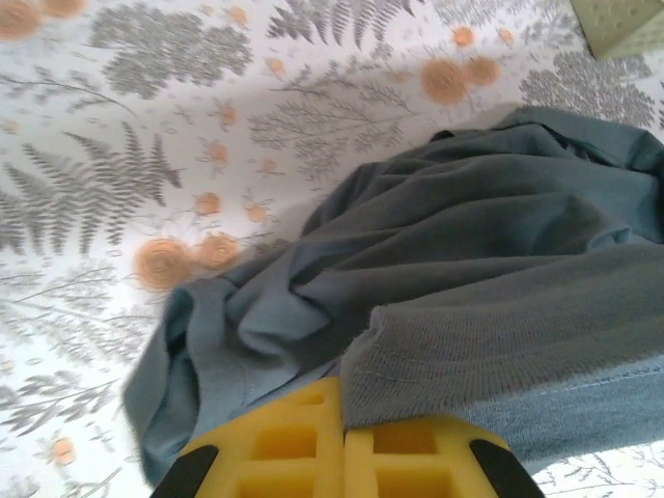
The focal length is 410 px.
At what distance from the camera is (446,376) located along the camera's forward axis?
8.1 cm

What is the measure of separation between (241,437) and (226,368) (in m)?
0.202

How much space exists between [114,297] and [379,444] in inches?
11.09

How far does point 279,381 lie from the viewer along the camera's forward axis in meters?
0.256

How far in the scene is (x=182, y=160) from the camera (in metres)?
0.322

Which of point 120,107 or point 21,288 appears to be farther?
point 120,107

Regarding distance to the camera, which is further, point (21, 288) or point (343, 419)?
point (21, 288)

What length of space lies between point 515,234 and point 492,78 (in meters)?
0.179

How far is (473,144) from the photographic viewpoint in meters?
0.324

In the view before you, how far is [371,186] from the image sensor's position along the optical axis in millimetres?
296

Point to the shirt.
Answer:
(498, 332)

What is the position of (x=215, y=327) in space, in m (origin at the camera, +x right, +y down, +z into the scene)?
(-0.081, 0.052, 0.271)

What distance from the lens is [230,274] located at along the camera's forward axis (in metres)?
0.297

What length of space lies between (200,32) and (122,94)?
8.6 centimetres

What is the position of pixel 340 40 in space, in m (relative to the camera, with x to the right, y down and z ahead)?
(0.005, -0.189, 0.364)

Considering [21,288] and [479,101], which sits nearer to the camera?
[21,288]

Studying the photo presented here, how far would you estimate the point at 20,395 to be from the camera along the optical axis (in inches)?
10.78

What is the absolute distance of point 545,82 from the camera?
0.388 m
